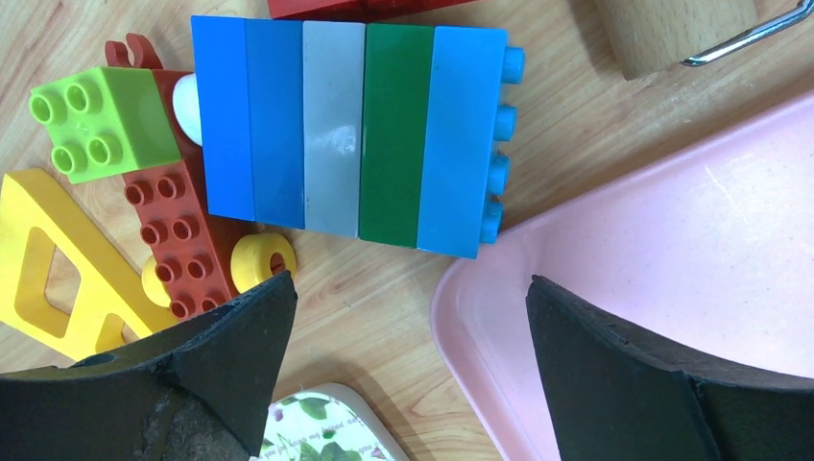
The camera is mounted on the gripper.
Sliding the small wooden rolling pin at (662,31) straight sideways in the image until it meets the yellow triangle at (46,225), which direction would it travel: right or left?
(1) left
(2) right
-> 1
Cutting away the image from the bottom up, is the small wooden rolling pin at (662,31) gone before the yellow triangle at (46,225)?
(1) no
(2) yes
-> 1
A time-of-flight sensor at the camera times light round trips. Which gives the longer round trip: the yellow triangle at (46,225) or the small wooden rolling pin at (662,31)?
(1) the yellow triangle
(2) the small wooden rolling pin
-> 1
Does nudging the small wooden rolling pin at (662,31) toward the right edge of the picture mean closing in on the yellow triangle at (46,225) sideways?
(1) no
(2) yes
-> 1
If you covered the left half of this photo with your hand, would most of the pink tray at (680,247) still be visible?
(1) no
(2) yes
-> 2
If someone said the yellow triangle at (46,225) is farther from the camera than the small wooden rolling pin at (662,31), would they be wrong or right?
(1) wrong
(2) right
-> 2
